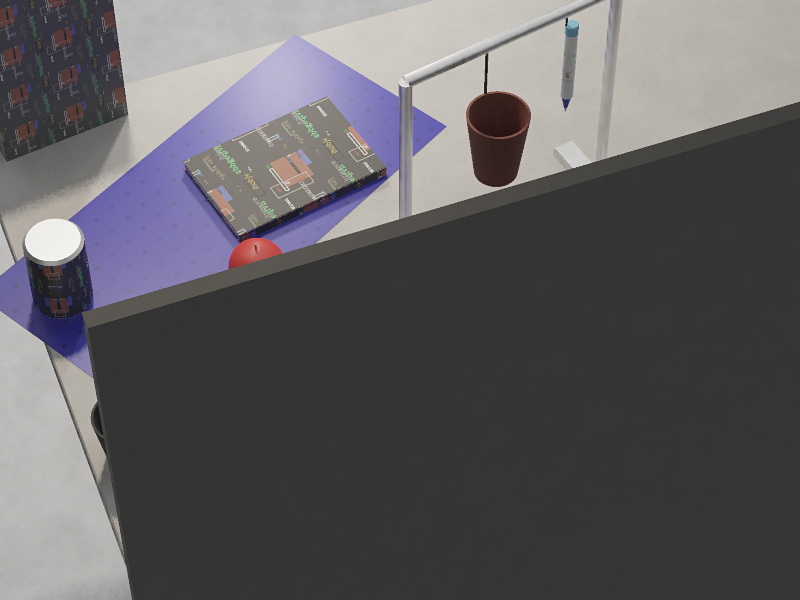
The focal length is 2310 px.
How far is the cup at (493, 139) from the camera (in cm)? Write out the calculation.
Actual size: about 6.4 cm
Edges: (469, 139), (525, 139)
Size in pixels = 525 - 469 = 56 px
Distance from the camera = focal length * actual size / size in pixels = 2310 * 6.4 / 56 = 264.0 cm
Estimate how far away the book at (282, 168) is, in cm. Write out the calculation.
Actual size: about 21.7 cm
Edges: (210, 202), (357, 134)
Size in pixels = sqrt((357 - 210)^2 + (202 - 134)^2) = 162 px
Distance from the camera = focal length * actual size / size in pixels = 2310 * 21.7 / 162 = 309.4 cm
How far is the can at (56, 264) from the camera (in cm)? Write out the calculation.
Actual size: about 12.5 cm
Edges: (49, 219), (65, 317)
Size in pixels = sqrt((65 - 49)^2 + (317 - 219)^2) = 99 px
Distance from the camera = focal length * actual size / size in pixels = 2310 * 12.5 / 99 = 291.7 cm
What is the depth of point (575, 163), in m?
2.972
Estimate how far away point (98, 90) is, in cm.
298.0
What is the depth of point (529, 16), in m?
3.156
